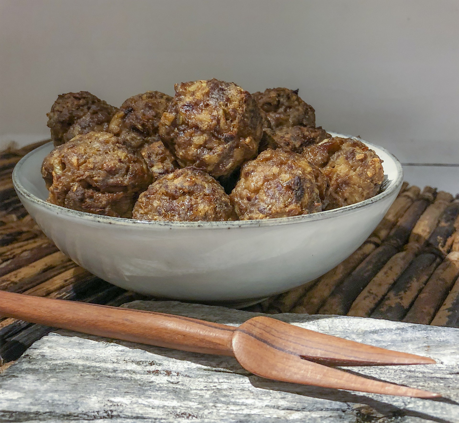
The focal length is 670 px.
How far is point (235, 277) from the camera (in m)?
0.276
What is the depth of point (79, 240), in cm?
27.8
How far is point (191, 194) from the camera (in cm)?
27.7
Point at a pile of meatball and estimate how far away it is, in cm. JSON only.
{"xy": [202, 157], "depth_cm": 29.1}
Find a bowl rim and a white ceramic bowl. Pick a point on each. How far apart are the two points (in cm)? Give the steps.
Bowl rim: pixel (230, 223), depth ≈ 25.5 cm
White ceramic bowl: pixel (205, 241), depth ≈ 26.0 cm
Gap across the image ≈ 1.2 cm
Depth gap = 26.0 − 25.5 = 0.5 cm
Total distance = √(gap across the image² + depth gap²) = √(1.2² + 0.5²) = 1.3 cm
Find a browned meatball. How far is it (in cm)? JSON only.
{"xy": [95, 175], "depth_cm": 28.9}
